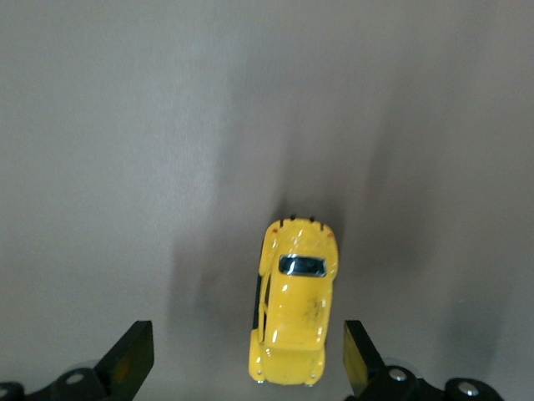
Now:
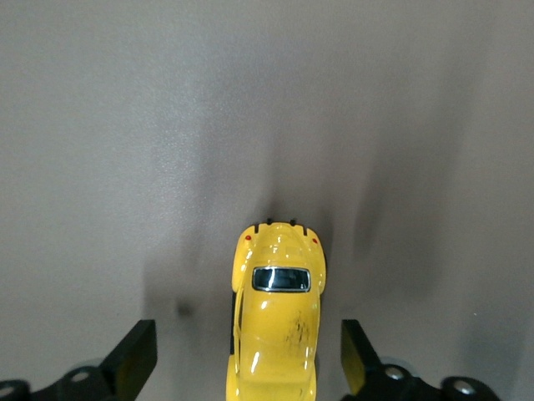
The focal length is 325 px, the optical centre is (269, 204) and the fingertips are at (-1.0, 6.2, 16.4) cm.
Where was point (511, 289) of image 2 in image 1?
[492, 279]
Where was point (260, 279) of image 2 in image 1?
[284, 265]
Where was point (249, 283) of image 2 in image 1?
[274, 269]
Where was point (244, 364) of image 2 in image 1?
[268, 334]
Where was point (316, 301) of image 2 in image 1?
[330, 285]
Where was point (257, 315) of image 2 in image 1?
[280, 294]
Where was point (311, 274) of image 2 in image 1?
[326, 263]
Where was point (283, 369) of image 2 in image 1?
[300, 339]
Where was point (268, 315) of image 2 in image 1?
[289, 294]
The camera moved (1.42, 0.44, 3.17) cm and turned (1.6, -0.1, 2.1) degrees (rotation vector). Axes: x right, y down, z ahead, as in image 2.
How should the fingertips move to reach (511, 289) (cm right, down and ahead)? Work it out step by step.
Same point in image 1: (492, 279)
Lens distortion: small
Without the rotation = (492, 279) rotated by (-1.6, 0.1, -2.1) degrees = (497, 280)
Shift in x = 497 - 511 = -14 px
Pixels from centre = 497 - 269 = 228 px
Depth = (focal length * move right - pixels from centre * move ahead) / shift = (325 * 1.42 - 228 * 3.17) / (-14) = (461.5 - 722.76) / (-14) = -261.26 / (-14) = 18.7 cm
Right of the camera: about 14.2 cm
Down from the camera: about 4.9 cm
Offset = (right, down, depth) - fingertips = (14.2, 4.9, 18.7) - (-1.0, 6.2, 16.4) = (15.2, -1.3, 2.3) cm
Between the fingers? no
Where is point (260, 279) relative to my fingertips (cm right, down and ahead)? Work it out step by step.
Same point in image 1: (284, 265)
Lens distortion: small
Without the rotation = (284, 265) rotated by (-1.6, 0.1, -2.1) degrees = (287, 274)
Shift in x = 287 - 260 = 27 px
Pixels from centre = 287 - 269 = 18 px
Depth = (focal length * move right - pixels from centre * move ahead) / shift = (325 * 1.42 - 18 * 3.17) / 27 = (461.5 - 57.06) / 27 = 404.44 / 27 = 15.0 cm
Right of the camera = (x - centre x) * depth / focal length = (260 - 269) * 15.0 / 325 = -0.4 cm
Down from the camera = (y - centre y) * depth / focal length = (279 - 204) * 15.0 / 325 = 3.5 cm
Offset = (right, down, depth) - fingertips = (-0.4, 3.5, 15.0) - (-1.0, 6.2, 16.4) = (0.6, -2.7, -1.4) cm
Between the fingers? no
